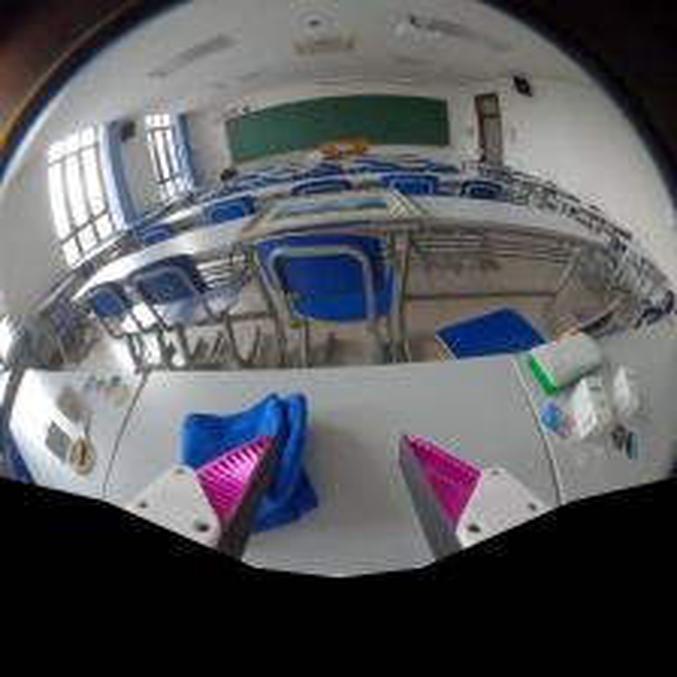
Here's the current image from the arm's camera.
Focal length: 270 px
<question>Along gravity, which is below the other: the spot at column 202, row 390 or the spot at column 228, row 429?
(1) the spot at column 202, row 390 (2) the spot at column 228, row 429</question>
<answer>(1)</answer>
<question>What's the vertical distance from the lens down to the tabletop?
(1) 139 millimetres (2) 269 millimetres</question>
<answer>(2)</answer>
